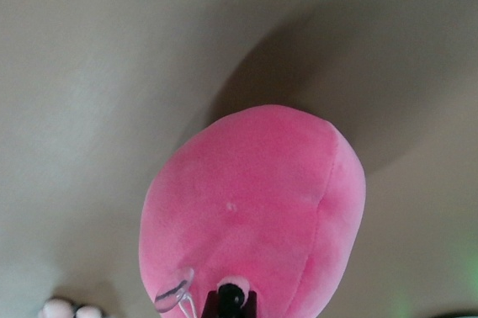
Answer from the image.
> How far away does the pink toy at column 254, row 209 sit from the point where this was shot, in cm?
17.1 centimetres
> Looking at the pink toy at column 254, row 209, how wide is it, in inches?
5.2 inches
